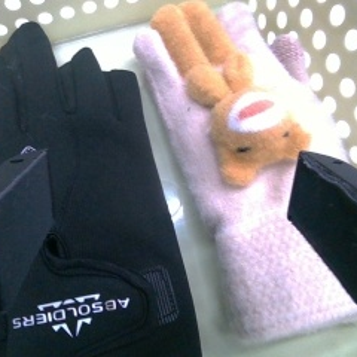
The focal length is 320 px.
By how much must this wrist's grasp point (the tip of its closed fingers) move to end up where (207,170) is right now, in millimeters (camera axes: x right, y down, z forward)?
(13, -10, 48)

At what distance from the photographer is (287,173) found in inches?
6.03

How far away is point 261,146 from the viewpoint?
0.144 meters

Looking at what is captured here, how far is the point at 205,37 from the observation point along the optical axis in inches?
7.57

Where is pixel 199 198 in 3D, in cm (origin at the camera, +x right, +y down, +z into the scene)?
(1.0, 1.0, 16.0)

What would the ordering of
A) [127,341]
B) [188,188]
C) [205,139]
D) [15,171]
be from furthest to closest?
[188,188] → [205,139] → [127,341] → [15,171]

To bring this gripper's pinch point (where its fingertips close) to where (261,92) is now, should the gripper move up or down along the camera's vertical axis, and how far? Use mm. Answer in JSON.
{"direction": "up", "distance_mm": 45}

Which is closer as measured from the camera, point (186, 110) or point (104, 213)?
point (104, 213)

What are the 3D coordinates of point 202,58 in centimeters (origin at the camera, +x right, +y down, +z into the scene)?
(1.4, -6.8, 18.4)

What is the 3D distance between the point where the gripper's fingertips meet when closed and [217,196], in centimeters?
4.5

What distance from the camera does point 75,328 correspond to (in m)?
0.133

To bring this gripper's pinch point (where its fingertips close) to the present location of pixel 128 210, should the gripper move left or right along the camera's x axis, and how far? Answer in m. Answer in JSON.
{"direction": "left", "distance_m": 0.025}

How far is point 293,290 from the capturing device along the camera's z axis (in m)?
0.137

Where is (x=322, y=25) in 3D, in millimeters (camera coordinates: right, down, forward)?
(73, -78, 169)

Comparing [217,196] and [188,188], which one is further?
[188,188]

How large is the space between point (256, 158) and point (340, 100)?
6.0cm

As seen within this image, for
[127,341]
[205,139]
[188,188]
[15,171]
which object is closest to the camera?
[15,171]

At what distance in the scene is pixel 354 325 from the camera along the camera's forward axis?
0.175 meters

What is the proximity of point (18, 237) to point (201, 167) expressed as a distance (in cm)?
10.3

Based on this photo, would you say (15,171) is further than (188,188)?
No

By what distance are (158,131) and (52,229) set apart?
87mm

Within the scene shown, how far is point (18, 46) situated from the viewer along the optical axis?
188 mm

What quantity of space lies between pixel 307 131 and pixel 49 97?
13.4cm

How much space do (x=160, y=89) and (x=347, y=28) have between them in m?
0.097

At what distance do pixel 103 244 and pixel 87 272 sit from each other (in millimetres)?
15

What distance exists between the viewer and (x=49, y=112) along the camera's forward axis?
6.69 inches

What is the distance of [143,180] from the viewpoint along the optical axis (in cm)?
16.7
